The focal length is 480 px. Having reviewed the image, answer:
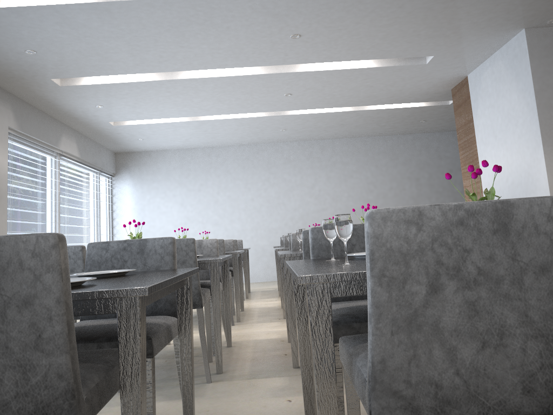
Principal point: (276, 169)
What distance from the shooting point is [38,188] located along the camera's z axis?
238 inches

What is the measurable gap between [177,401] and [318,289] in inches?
60.0

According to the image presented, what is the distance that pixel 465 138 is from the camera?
5.90 m

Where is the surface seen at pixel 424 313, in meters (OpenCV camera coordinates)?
(0.27, 0.26, 0.86)

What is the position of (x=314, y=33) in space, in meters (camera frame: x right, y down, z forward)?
(0.34, -1.21, 4.24)

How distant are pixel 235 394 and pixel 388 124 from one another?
20.9ft

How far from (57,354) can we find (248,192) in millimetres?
7820

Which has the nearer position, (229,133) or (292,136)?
(229,133)

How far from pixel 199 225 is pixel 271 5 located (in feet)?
18.4

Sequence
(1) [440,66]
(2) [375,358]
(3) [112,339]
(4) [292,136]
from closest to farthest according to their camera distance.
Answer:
(2) [375,358], (3) [112,339], (1) [440,66], (4) [292,136]

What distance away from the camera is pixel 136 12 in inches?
143

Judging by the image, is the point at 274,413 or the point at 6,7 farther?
the point at 6,7

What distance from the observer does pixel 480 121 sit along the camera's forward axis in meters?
5.46

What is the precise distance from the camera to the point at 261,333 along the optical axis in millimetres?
3766

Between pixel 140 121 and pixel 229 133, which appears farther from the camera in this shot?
pixel 229 133

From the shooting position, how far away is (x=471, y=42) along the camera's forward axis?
15.4ft

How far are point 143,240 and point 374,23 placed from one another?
2.99 metres

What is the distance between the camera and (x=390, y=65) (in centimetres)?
521

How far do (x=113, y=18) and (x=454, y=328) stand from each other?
3574mm

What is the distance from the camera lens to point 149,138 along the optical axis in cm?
778

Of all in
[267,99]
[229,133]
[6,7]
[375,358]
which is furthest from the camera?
[229,133]

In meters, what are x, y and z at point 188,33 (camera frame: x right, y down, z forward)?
(-0.75, -1.16, 4.06)

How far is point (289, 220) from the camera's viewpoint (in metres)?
8.66
